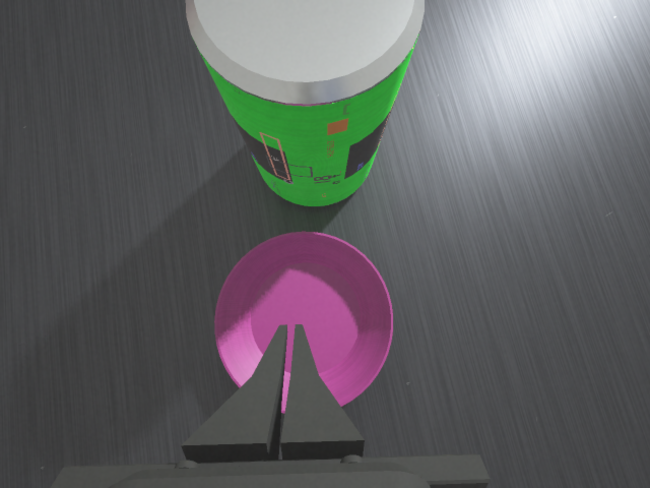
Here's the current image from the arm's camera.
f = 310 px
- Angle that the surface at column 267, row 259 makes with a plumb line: 46 degrees
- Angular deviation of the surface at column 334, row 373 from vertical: 48 degrees
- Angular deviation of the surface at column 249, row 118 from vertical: 0 degrees
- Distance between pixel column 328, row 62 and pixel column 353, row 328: 0.137 m
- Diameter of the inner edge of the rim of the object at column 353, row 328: 0.093 m
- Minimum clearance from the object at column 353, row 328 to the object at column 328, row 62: 0.018 m
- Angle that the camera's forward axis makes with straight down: 10 degrees
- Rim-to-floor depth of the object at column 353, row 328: 0.014 m
